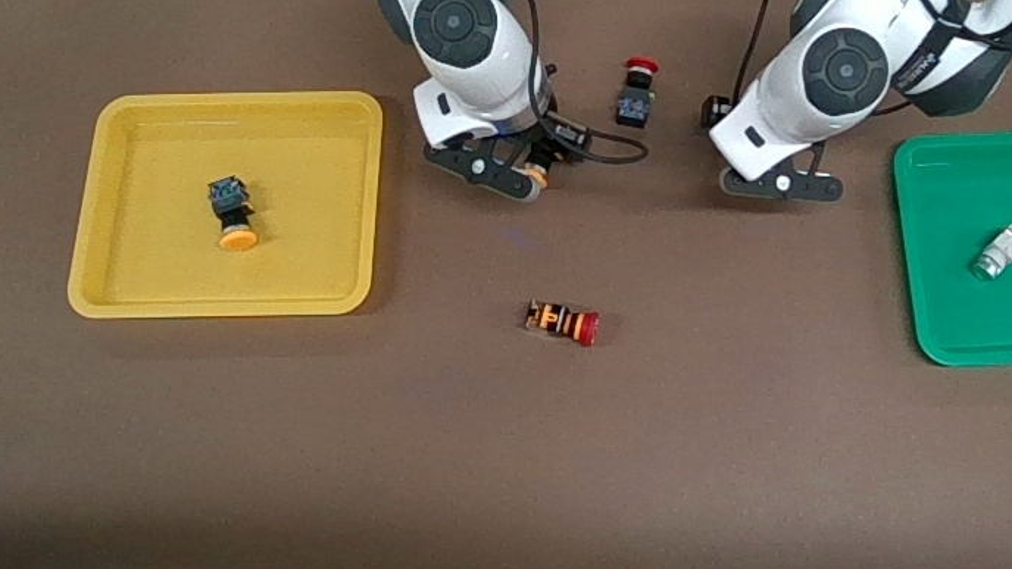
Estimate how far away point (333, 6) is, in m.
1.188
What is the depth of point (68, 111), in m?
1.142
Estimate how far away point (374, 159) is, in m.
1.103
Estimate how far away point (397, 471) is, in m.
1.009
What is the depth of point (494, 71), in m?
0.794
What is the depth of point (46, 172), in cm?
111.8
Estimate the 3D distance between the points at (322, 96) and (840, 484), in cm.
72.7
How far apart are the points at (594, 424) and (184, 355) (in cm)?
45.5
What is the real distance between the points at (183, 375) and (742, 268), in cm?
62.5
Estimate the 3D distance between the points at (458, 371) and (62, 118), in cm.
57.1
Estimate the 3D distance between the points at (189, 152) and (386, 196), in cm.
24.1
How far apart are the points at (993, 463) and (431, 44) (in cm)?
72.0
